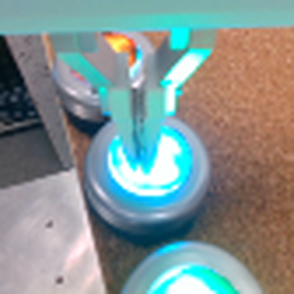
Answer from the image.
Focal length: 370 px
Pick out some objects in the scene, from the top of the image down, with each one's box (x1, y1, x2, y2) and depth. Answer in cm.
- round silver push light: [52, 32, 154, 122], 22.0 cm
- round silver push light: [84, 119, 210, 234], 17.8 cm
- round silver push light: [122, 242, 262, 294], 16.5 cm

